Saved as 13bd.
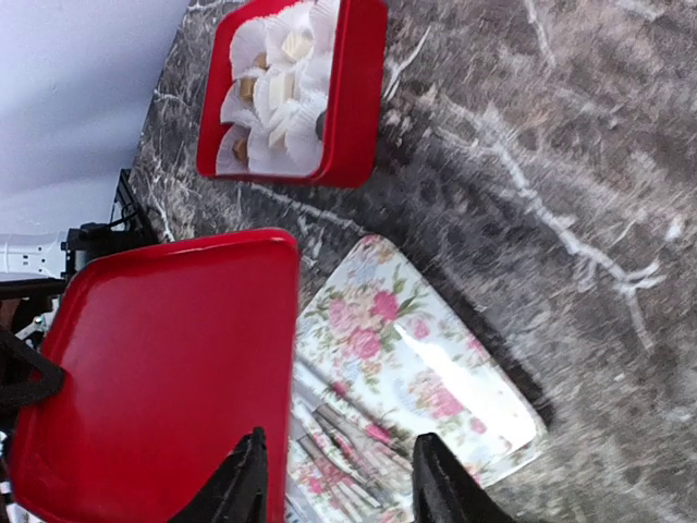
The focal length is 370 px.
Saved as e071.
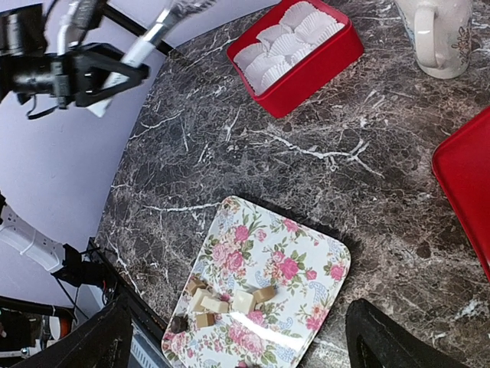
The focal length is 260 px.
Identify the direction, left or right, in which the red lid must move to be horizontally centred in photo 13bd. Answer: right
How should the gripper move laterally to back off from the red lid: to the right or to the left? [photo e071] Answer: left
